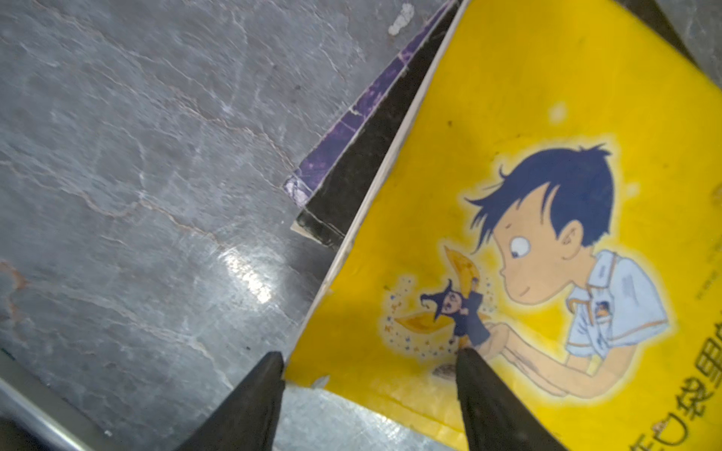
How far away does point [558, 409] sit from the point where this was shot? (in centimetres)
10.4 centimetres.
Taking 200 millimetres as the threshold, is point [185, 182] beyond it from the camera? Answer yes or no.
No.
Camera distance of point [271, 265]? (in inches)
4.9 inches.
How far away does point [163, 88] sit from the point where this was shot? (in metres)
0.113 metres.
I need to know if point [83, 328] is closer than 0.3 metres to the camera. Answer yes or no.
Yes.
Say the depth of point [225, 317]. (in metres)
0.123 metres.
